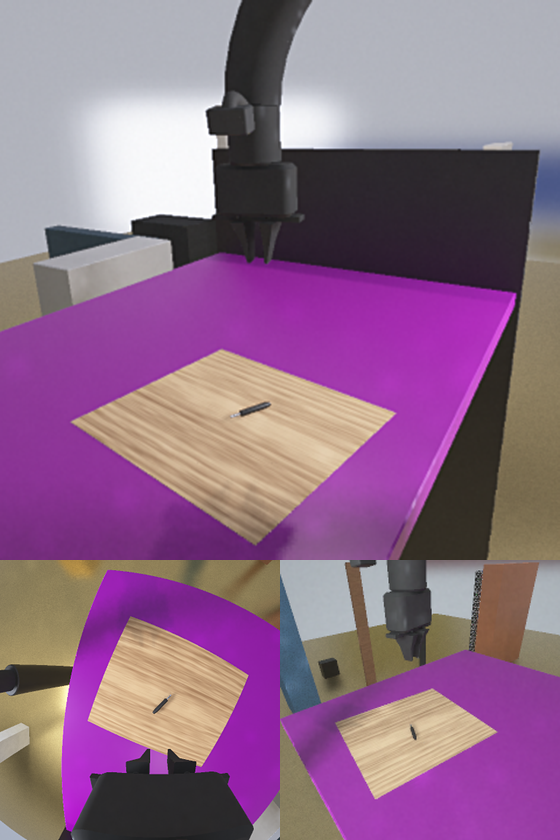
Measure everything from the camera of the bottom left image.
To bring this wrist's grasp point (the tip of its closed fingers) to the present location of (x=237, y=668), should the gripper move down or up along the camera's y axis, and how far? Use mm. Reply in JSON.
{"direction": "up", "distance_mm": 129}

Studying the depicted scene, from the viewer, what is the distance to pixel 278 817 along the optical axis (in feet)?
2.004

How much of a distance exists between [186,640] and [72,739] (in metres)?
0.360

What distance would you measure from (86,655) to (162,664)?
16.8cm

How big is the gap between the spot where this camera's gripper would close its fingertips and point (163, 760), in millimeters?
228

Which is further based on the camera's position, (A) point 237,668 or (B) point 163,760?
(B) point 163,760

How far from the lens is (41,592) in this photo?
1.154 m

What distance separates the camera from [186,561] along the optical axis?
0.996 meters

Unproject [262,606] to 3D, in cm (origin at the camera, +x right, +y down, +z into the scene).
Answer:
(116.4, -92.0, 98.6)

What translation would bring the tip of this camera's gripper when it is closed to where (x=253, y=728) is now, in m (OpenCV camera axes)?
(0.271, 0.019, 0.172)

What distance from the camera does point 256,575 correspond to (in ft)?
3.024

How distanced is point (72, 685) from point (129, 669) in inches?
5.55

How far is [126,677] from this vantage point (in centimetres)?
33.1

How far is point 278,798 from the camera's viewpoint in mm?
778

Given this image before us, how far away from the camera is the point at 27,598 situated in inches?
46.29

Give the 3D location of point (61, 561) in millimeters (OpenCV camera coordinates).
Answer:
(-889, -1474, 1078)

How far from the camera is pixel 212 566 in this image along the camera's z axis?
97.6 cm

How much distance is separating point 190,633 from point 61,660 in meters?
1.262

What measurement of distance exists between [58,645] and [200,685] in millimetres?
1343

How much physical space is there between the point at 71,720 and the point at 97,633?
216 mm

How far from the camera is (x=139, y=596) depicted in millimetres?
298

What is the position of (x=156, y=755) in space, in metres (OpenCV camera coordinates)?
(0.038, 0.133, 0.356)
